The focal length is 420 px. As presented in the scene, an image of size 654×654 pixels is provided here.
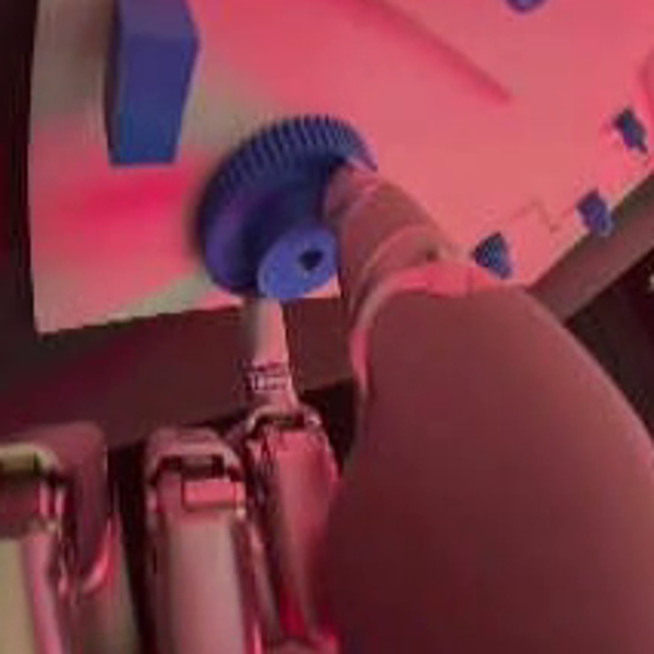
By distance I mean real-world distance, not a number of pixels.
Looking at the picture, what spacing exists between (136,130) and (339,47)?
0.06 m

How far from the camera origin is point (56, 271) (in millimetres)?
110

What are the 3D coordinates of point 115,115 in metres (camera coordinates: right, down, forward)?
(-0.034, -0.028, 0.060)

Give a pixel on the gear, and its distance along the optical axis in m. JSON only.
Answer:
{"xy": [280, 204], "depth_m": 0.116}

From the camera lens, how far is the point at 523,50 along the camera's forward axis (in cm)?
11.2

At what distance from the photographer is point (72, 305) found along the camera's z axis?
0.407 ft

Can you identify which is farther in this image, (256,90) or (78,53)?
(256,90)

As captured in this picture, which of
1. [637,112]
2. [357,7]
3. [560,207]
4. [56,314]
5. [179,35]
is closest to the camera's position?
[179,35]

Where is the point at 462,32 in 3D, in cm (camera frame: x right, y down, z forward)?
(3.3, -6.2, 9.4)

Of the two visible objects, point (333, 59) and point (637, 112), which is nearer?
point (333, 59)

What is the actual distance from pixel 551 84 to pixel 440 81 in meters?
0.05

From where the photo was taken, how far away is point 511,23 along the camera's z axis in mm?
99

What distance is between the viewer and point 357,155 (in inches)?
4.72

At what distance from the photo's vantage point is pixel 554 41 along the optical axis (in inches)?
4.44

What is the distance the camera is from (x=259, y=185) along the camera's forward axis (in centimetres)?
11.1

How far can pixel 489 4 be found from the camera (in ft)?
0.29

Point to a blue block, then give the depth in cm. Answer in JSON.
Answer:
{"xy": [151, 62], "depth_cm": 5.6}

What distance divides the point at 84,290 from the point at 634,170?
13.65 inches

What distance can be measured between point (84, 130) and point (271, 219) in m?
0.05
